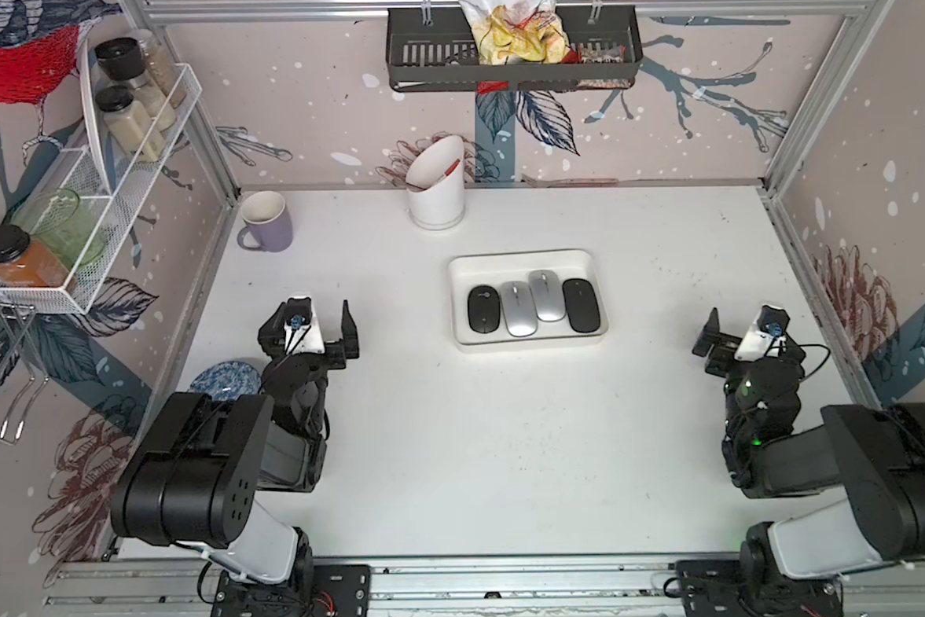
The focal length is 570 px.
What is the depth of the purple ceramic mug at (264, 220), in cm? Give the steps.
Edge pixels: (264, 190), (264, 251)
Real size ≈ 11.5 cm
Size in pixels = 251 − 190 = 61 px
Depth = focal length × real size ÷ size in pixels = 570 × 11.5 ÷ 61 = 107.5 cm
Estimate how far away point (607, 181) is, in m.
1.259
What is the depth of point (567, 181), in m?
1.258
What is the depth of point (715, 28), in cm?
102.4
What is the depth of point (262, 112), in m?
1.121
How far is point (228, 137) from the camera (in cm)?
117.4
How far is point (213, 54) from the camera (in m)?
1.029
